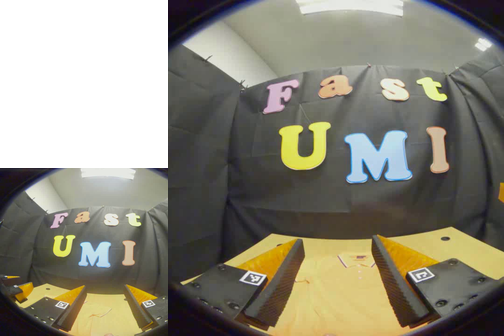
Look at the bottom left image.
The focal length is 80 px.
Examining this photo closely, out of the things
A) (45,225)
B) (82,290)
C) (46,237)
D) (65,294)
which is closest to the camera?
(65,294)

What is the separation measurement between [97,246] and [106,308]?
2.259ft

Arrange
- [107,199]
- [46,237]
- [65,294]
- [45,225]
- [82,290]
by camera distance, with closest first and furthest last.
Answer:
[65,294]
[82,290]
[46,237]
[45,225]
[107,199]

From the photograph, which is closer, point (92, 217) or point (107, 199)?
point (92, 217)

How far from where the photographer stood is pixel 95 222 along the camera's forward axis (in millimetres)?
893

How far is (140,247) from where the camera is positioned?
0.636 metres

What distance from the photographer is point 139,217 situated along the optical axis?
71.1 cm

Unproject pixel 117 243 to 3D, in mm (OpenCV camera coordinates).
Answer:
(352, -110, 738)

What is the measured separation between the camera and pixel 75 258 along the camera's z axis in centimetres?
83.4

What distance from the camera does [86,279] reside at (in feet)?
2.447

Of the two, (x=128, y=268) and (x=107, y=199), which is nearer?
(x=128, y=268)

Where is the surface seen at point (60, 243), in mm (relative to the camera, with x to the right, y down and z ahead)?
(-309, -117, 943)

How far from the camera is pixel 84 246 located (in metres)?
0.838

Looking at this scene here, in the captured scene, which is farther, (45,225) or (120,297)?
(45,225)

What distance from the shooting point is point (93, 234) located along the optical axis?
84.8 cm

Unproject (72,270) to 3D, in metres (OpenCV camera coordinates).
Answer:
(-0.135, 0.235, 0.807)

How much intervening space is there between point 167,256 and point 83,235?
977mm

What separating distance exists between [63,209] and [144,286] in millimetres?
2961

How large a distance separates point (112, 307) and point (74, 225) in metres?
1.125

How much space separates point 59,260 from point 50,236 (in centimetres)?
46.8

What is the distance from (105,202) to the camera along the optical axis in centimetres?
174.5

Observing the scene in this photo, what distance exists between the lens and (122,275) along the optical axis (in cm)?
65.1

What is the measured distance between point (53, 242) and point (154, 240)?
1.289 metres
